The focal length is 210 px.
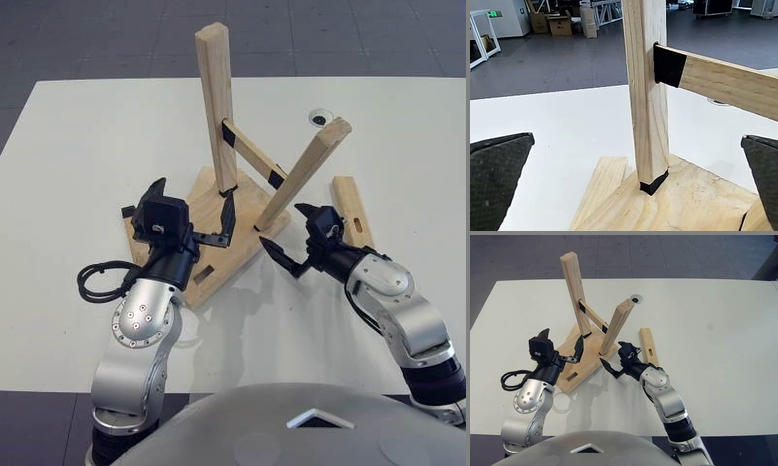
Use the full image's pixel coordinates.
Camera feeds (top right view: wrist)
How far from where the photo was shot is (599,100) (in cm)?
47.3

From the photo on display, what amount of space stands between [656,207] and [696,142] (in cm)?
15.2

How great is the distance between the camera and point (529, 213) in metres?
0.239

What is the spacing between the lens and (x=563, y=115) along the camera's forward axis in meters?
0.428

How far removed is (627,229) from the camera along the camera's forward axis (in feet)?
0.610

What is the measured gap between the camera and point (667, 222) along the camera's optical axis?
0.186 m

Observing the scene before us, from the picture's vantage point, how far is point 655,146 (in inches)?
7.94

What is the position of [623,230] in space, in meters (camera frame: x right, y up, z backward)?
(-0.001, -0.102, -0.186)

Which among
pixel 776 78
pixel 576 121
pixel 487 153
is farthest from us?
pixel 576 121

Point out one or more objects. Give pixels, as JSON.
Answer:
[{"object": "black flight case", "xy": [712, 0]}]

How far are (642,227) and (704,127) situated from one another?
22.0cm

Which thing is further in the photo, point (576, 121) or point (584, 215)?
point (576, 121)

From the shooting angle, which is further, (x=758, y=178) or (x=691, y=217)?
(x=691, y=217)

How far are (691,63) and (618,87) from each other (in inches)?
14.45

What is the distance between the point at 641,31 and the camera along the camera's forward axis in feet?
0.539

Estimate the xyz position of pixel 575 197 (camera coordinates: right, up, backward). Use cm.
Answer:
(-5.7, -9.6, -25.3)

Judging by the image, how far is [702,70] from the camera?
0.158 m

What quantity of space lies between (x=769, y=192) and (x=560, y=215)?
216mm
